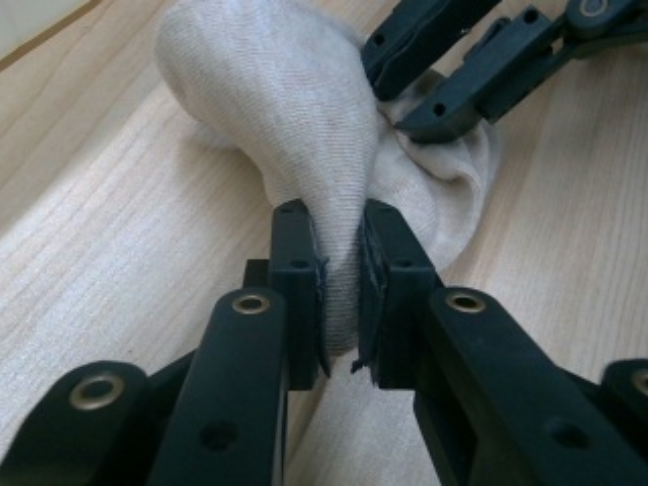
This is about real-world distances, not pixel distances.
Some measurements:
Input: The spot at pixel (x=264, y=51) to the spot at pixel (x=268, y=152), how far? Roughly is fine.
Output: 20 mm.
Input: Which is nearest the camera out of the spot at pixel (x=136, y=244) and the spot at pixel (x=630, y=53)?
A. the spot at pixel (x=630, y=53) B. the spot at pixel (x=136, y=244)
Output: B.
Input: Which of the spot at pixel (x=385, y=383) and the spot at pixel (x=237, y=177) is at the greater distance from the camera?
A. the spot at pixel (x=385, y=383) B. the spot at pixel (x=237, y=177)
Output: B.
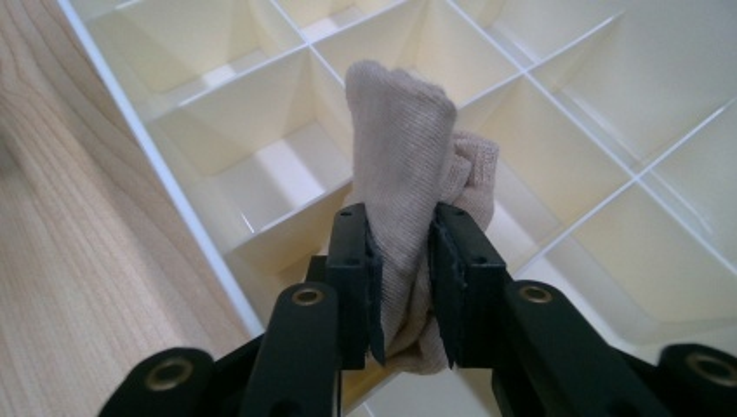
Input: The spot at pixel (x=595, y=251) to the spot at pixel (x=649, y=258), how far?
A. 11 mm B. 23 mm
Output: B.
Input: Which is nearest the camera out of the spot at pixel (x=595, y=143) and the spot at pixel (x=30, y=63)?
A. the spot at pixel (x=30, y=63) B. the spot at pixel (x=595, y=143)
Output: B.
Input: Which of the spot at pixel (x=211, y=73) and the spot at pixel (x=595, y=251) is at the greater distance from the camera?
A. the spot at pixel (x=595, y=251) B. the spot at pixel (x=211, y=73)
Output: B.
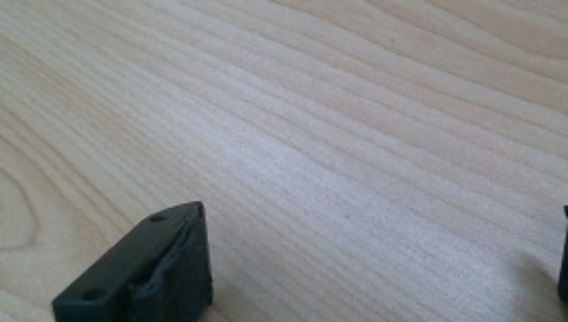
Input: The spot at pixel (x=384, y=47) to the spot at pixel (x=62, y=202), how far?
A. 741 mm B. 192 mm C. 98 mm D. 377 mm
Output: C.
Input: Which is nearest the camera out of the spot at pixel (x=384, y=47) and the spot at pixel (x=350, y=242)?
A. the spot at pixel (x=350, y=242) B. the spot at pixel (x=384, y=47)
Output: A.
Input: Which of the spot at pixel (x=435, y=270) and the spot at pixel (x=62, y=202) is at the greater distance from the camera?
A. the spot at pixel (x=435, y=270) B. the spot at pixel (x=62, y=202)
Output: B.
